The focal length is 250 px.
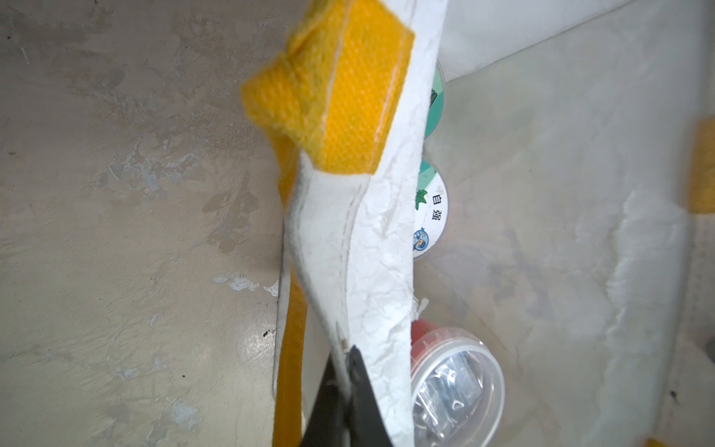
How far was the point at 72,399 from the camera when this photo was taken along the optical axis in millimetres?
207

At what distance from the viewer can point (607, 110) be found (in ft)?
0.434

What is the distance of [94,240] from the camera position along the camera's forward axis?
0.206m

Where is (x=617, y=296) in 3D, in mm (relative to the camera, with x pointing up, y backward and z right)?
(-42, -142, 155)

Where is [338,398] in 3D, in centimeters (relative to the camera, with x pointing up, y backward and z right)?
(-4.8, -7.1, -0.2)

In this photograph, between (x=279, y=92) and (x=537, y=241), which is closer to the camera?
(x=279, y=92)

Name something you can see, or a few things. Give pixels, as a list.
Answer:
- clear tub (457, 390)

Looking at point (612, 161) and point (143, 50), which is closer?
point (612, 161)

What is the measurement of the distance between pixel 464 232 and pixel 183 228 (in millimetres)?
259

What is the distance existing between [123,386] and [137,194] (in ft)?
0.518

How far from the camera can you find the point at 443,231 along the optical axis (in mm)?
246

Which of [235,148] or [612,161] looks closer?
[612,161]

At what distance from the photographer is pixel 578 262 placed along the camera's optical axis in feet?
0.522

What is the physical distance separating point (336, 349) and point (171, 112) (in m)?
0.241

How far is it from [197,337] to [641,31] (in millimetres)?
349

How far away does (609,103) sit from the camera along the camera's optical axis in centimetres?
13.1

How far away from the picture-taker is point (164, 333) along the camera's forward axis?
224 mm

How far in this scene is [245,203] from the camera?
0.783ft
